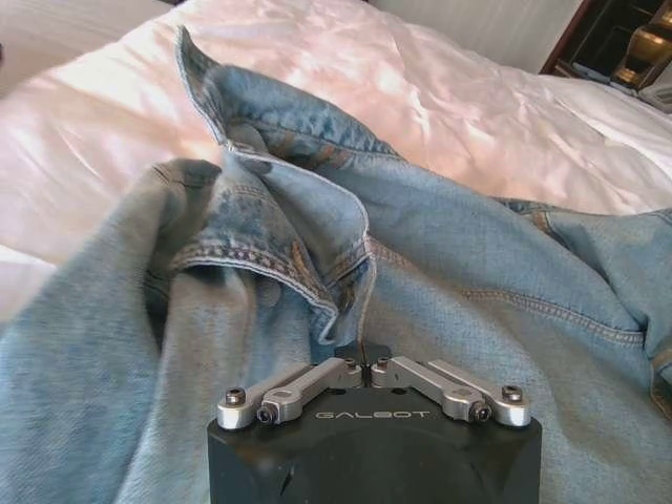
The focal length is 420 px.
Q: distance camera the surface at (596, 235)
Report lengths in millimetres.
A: The depth is 381 mm.
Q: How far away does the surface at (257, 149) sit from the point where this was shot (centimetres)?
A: It's about 30 cm away.
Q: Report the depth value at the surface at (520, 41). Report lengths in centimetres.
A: The surface at (520, 41) sits about 324 cm away.
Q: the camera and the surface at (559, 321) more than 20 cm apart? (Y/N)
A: Y.
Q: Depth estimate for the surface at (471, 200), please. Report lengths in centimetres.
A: Somewhere near 38 cm.
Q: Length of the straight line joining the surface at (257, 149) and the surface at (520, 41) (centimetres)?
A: approx 368 cm
